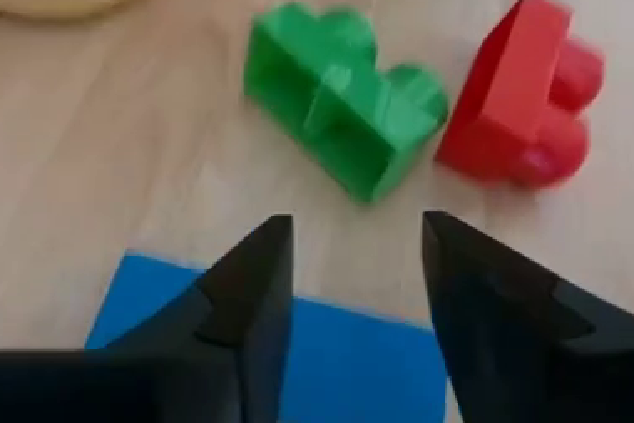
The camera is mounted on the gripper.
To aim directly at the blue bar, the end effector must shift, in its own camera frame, down.
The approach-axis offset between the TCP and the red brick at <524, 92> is 6.4 cm.
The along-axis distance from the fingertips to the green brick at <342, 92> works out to 5.6 cm.
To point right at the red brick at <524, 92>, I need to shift 5.7 cm to the right and 1.3 cm up.
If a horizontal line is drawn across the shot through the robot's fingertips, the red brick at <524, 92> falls above it.
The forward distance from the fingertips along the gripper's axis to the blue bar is 1.3 cm.
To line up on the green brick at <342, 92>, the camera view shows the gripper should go up.
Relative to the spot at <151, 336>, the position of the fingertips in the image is higher.
